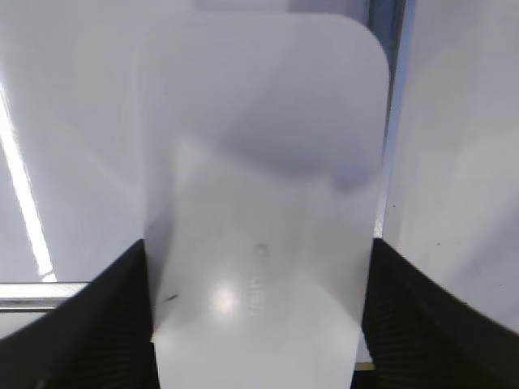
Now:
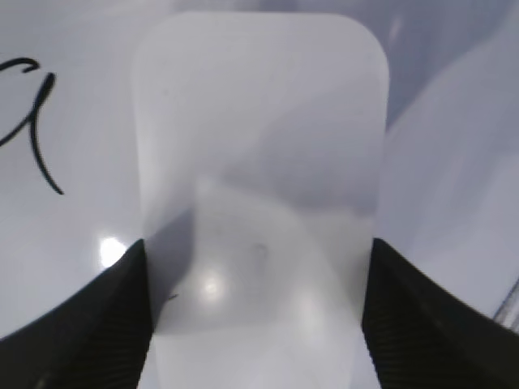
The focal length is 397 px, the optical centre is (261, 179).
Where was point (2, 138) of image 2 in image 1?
out of view
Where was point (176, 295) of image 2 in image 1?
moved
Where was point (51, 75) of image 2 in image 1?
out of view
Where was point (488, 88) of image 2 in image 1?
out of view
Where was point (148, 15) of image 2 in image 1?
out of view
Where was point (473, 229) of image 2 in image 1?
out of view
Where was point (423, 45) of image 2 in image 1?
out of view
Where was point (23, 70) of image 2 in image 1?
out of view
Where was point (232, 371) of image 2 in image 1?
out of view
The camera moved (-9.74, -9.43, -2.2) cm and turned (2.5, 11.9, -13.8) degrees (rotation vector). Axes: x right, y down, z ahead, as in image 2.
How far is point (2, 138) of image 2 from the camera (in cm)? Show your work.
Match in image 1: out of view, so can't triangulate
Estimated depth ≈ 15.0 cm
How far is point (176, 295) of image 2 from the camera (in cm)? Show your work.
Match in image 1: it moved, so can't triangulate
Estimated depth ≈ 10.8 cm
